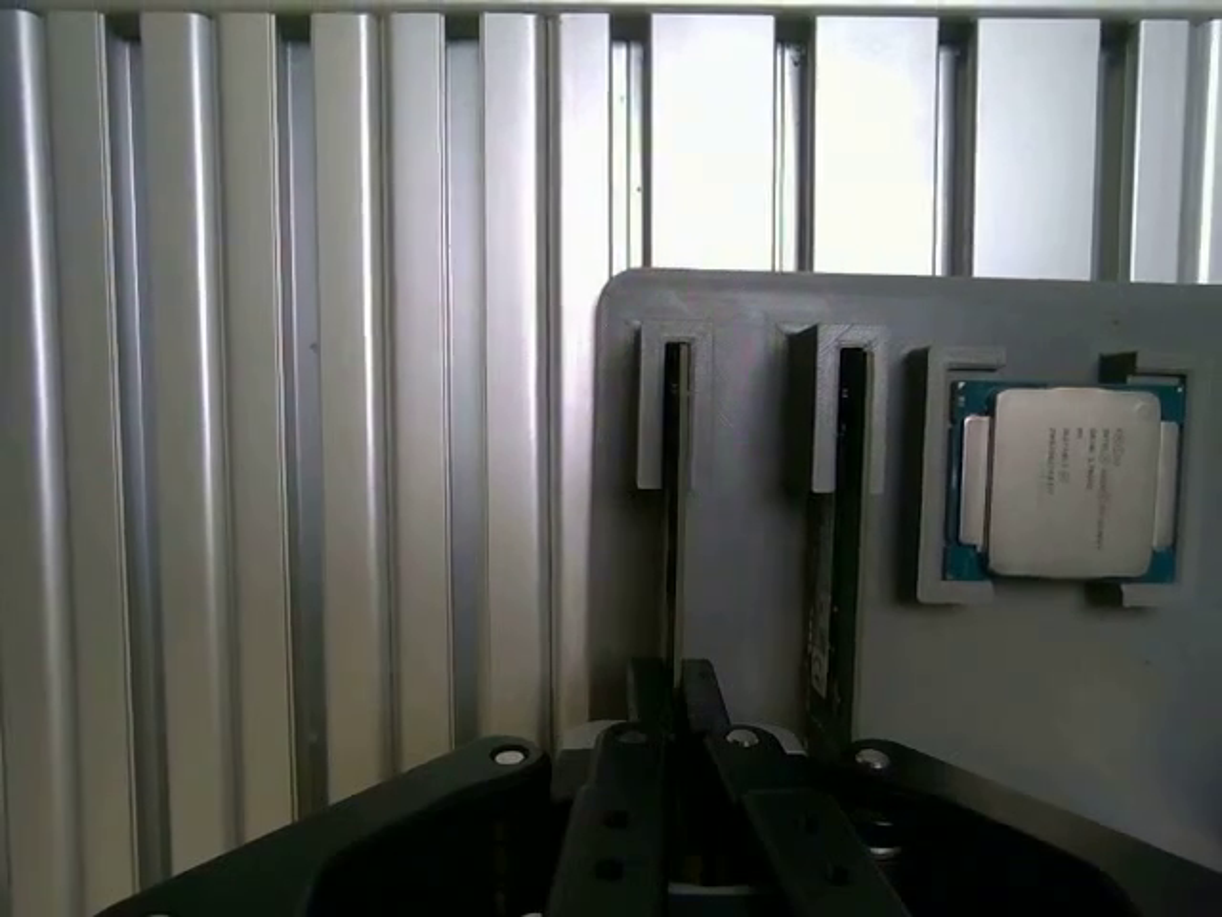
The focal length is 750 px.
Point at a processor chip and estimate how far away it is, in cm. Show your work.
Location: (1070, 478)
Endpoints: (1070, 577), (1078, 386)
Apparent size = sqrt((1078 - 1070)**2 + (577 - 386)**2) = 191 px
Actual size ~ 4.2 cm
Distance = focal length * actual size / apparent size = 750 * 4.2 / 191 = 16.5 cm
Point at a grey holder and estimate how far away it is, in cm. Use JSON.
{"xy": [747, 572], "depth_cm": 17.6}
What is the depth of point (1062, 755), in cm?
18.0
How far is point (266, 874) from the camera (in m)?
0.076
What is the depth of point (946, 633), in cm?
17.8
